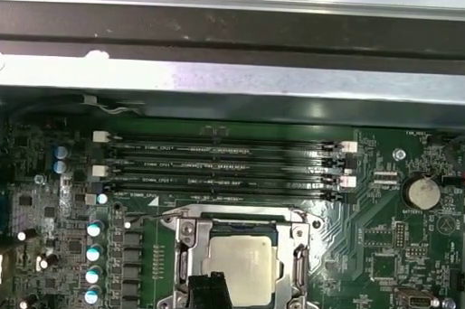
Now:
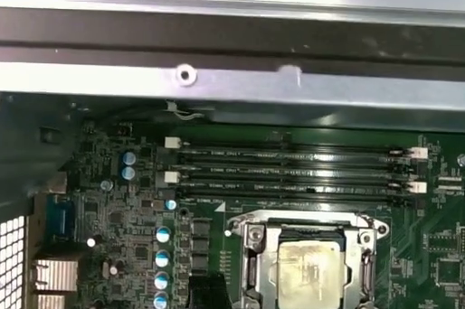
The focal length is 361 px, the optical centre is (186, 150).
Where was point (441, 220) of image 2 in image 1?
[377, 214]
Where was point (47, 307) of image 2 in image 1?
out of view
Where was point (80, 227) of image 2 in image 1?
[14, 221]
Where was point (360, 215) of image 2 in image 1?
[293, 210]
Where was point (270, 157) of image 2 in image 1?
[204, 151]
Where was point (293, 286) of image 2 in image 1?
hidden
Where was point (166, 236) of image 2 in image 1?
[97, 230]
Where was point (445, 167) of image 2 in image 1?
[381, 162]
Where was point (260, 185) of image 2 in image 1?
[193, 180]
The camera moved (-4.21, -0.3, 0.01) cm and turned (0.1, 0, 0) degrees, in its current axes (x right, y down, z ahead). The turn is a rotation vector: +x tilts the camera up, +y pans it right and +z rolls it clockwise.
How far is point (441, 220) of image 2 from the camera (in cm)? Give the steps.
In image 1: (377, 214)
Lens distortion: too large to triangulate
Depth by eye ≈ 22.7 cm
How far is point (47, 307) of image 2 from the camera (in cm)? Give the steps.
In image 1: out of view, so can't triangulate
Depth by eye ≈ 19.7 cm
